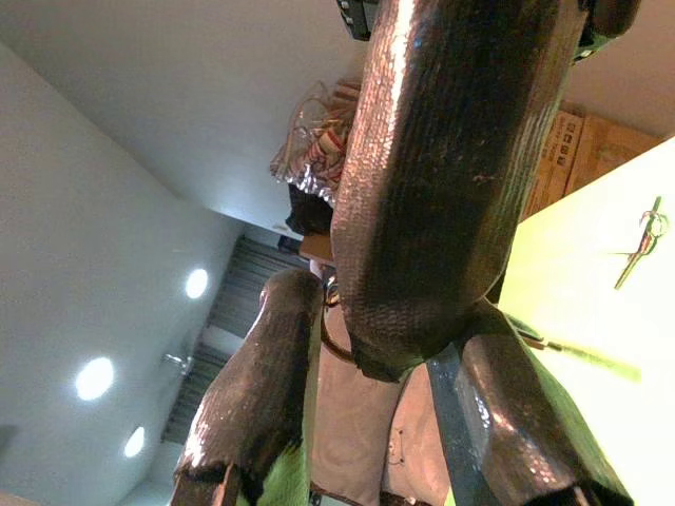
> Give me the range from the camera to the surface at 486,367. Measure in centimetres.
about 6.3 cm
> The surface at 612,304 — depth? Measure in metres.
about 0.361 m
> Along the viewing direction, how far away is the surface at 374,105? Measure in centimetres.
about 6.1 cm
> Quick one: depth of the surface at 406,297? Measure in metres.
about 0.065 m
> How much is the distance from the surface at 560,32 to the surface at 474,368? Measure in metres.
about 0.049 m
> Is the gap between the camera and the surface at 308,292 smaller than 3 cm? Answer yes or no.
no
